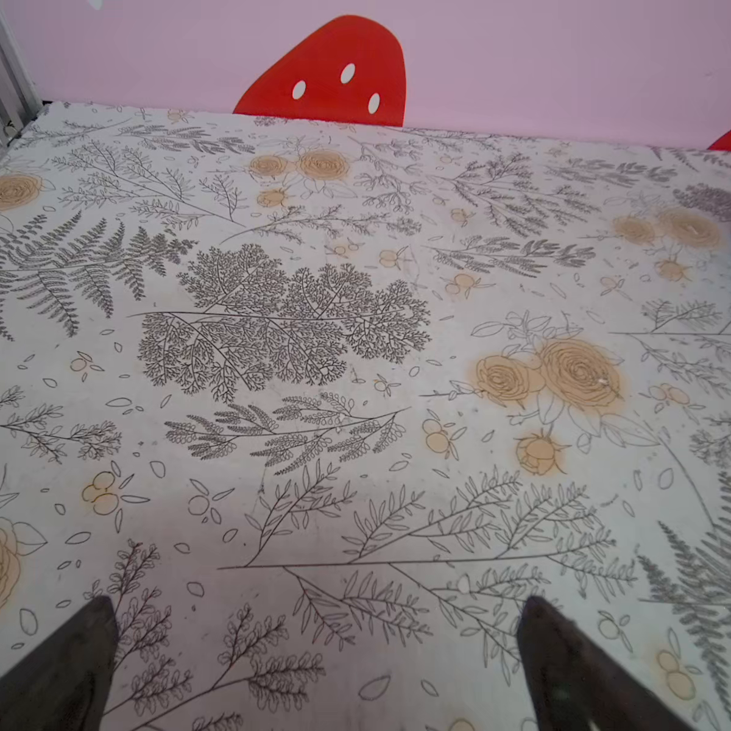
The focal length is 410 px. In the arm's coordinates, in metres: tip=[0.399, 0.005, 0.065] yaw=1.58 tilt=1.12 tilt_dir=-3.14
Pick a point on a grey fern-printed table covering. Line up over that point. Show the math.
Grey fern-printed table covering: pixel (319, 387)
Going straight down, the gripper lands at: (321, 641)
Gap right in the image ≈ -0.001 m
Gap up in the image ≈ 0.096 m
Image right, in the arm's axes = (cos(yaw), sin(yaw)) = (cos(1.58), sin(1.58)) = (-0.009, 1.000)
Image up, in the arm's axes = (-sin(yaw), cos(yaw)) = (-1.000, -0.009)
Move = gap right × image right + gap up × image up = -0.001 × (-0.009, 1.000) + 0.096 × (-1.000, -0.009) = (-0.096, -0.002) m
New position = tip + move = (0.399, 0.005) + (-0.096, -0.002) = (0.303, 0.003) m
Distance to move = √((-0.096)² + (-0.002)²) = 0.096 m
Lined up before the move (within 0.02 m)? 0.096 ≥ 0.02, so no
